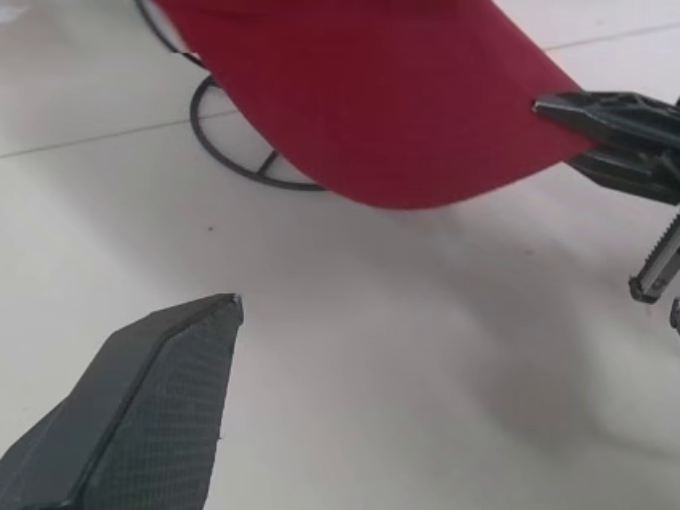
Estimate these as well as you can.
What's nearer the camera in this picture, the hat stand located at <231, 146> or the spot at pixel <339, 507>?
=> The spot at pixel <339, 507>
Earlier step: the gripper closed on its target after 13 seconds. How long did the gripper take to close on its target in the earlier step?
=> 13 seconds
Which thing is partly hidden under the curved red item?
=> A thin black ring-shaped base is partly under the red item.
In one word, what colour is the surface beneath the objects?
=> White
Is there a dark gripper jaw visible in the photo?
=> Yes, there is.
